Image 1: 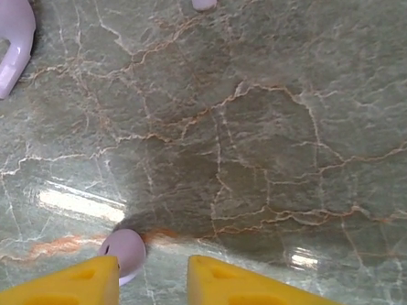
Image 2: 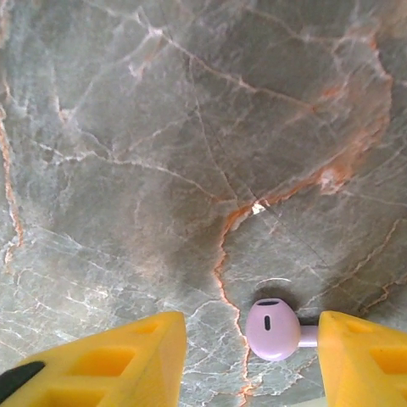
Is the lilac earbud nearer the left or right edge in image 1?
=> left
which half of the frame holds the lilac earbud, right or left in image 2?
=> right
